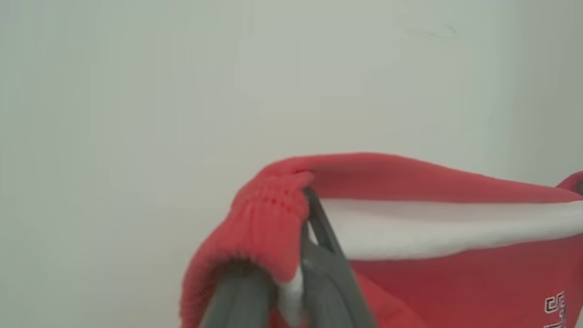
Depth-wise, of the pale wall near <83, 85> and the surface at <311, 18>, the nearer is the pale wall near <83, 85>.
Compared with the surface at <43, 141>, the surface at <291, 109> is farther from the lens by 5 in.
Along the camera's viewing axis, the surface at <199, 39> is 12 in out.
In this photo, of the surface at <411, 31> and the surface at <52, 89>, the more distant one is the surface at <411, 31>.
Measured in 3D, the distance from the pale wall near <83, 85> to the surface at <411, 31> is 14 in.
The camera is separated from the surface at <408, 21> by 17 in.
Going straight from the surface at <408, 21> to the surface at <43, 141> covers 15 in.
